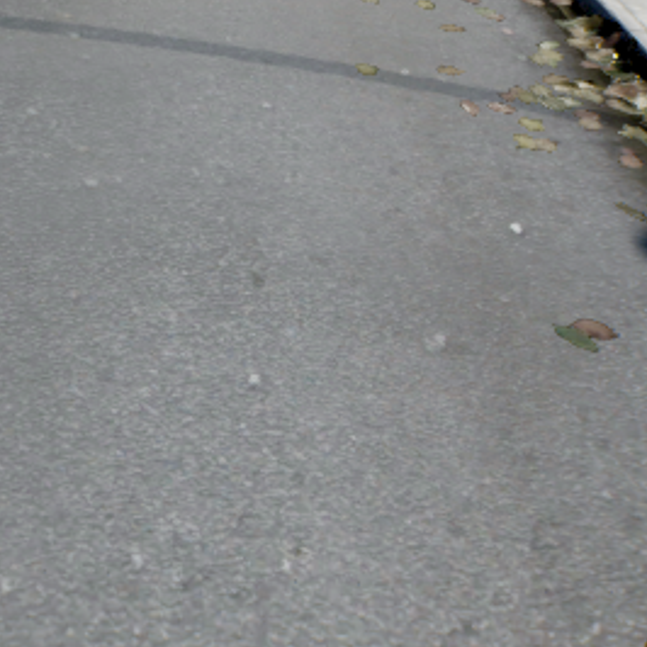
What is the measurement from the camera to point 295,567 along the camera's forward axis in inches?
97.2

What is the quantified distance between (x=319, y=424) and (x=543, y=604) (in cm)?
85

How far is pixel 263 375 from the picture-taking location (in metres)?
2.93

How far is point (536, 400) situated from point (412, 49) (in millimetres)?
2758

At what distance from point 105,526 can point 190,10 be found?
142 inches

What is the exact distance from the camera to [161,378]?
281 centimetres

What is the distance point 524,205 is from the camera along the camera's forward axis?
4.03 m

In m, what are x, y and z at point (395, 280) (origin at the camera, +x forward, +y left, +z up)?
(3.44, -0.28, 0.20)

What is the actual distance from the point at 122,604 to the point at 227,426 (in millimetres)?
694

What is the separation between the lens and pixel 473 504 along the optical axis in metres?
2.77

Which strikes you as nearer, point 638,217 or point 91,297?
point 91,297

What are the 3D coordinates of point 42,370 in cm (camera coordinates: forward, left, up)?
(271, 102, -16)

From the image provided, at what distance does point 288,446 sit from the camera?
275 cm

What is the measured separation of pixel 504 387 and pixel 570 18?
12.4ft

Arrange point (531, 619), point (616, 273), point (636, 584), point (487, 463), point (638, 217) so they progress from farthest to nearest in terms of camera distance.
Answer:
point (638, 217)
point (616, 273)
point (487, 463)
point (636, 584)
point (531, 619)

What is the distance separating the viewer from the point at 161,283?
3126mm

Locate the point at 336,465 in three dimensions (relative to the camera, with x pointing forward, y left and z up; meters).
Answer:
(2.74, -0.02, -0.46)

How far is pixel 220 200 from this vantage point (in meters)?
3.56

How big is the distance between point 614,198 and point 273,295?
2031mm

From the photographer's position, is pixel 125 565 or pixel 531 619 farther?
pixel 531 619

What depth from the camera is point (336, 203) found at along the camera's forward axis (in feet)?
12.2

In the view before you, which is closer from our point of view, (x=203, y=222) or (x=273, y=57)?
(x=203, y=222)

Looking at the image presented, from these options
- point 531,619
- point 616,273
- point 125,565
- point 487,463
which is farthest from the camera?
point 616,273
